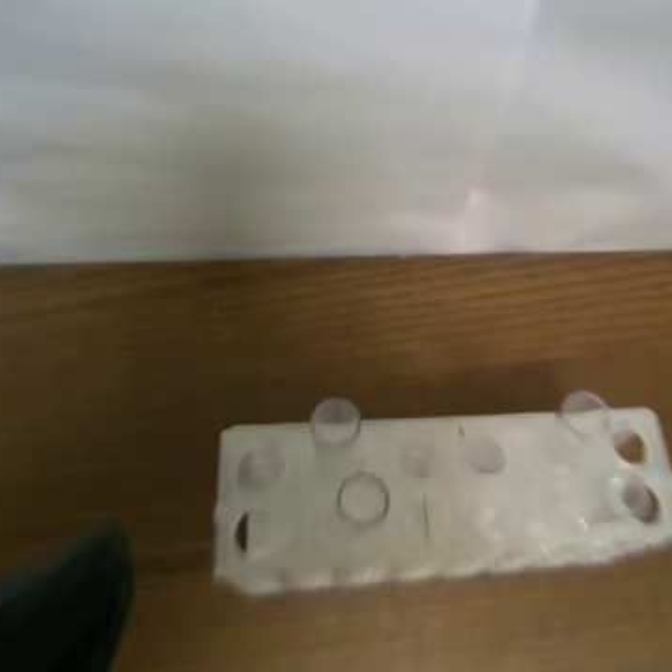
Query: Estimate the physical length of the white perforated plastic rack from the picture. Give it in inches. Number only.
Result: 7.2
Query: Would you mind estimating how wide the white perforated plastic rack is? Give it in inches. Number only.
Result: 2.4
